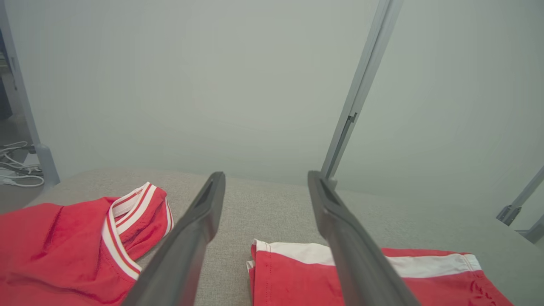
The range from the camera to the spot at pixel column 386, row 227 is 38.9 cm.
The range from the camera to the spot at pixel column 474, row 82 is 68.5 cm.
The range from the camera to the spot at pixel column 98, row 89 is 57.7 cm.
